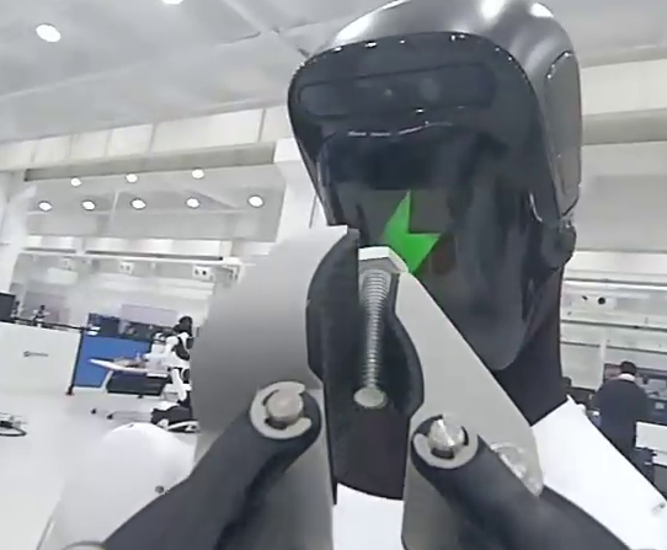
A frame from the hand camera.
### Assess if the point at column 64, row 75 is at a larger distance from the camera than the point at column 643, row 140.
Yes.

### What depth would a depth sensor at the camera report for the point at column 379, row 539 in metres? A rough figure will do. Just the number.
0.3

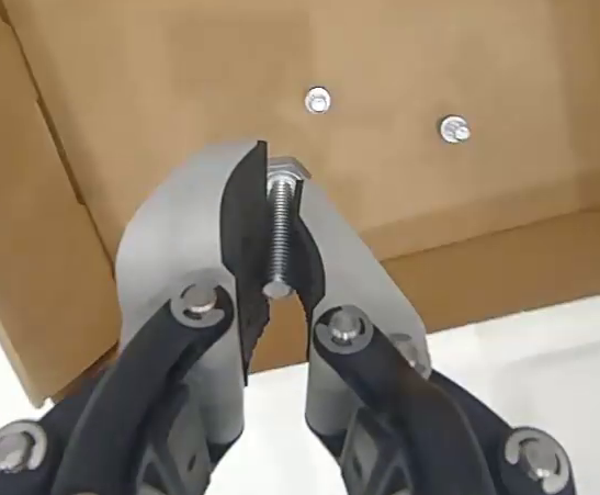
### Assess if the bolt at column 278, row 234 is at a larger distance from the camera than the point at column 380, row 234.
No.

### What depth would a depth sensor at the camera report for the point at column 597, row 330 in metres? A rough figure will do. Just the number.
0.3

